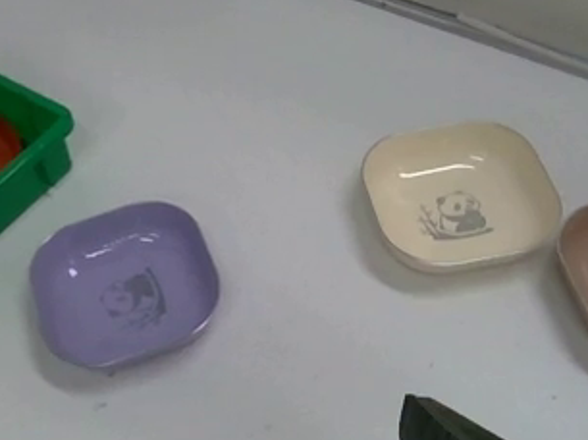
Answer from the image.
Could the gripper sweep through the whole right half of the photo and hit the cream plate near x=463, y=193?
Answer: yes
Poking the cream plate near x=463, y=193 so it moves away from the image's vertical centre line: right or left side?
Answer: left
